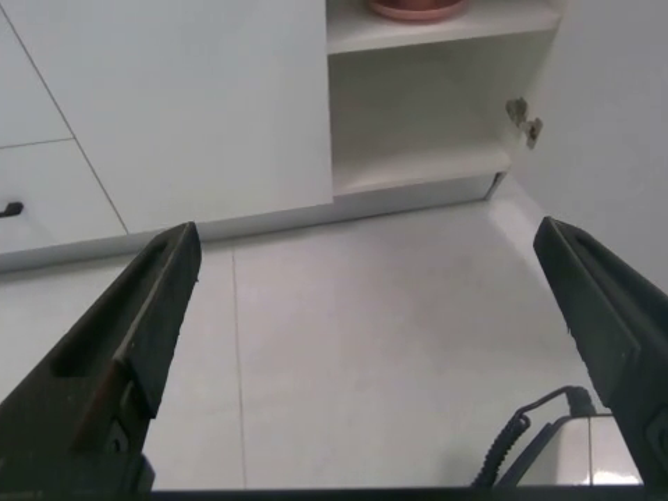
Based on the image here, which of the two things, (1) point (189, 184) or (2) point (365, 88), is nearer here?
(1) point (189, 184)

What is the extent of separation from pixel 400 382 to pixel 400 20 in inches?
23.17

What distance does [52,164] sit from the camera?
72.7 cm

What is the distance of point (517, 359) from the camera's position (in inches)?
31.92

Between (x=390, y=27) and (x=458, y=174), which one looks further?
(x=458, y=174)

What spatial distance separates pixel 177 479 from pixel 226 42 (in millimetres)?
641

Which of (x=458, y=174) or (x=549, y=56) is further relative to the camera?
(x=458, y=174)

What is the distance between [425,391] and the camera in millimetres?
773

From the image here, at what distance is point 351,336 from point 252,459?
0.27 m

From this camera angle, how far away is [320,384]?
785mm

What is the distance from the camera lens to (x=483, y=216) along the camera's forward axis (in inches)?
40.84

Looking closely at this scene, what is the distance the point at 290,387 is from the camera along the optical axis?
0.78 meters

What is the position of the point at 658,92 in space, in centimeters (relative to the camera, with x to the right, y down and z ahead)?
(43.1, -21.0, 60.7)

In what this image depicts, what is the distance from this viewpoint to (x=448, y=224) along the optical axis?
1.02m

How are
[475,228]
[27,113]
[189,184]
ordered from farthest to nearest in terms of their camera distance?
[475,228], [189,184], [27,113]

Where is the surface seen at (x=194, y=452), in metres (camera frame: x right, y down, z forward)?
(-0.219, 0.317, 0.716)

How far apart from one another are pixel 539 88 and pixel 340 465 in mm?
722

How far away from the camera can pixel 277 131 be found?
76.6 cm

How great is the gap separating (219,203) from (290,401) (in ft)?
1.23

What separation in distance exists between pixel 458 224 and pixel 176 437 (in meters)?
0.70

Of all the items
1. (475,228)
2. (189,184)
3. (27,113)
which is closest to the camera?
(27,113)

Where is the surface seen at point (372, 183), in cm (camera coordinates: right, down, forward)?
(7.5, -13.3, 91.6)

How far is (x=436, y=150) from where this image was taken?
3.209 ft
